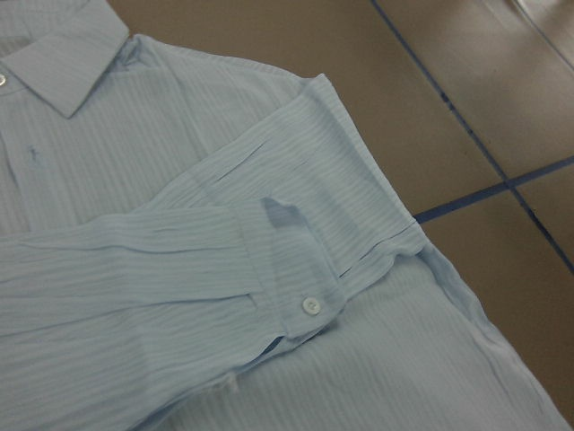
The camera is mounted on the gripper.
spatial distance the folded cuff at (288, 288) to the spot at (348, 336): 5.4 cm.
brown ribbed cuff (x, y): Can't see any brown ribbed cuff.
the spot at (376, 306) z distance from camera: 31.6 cm.
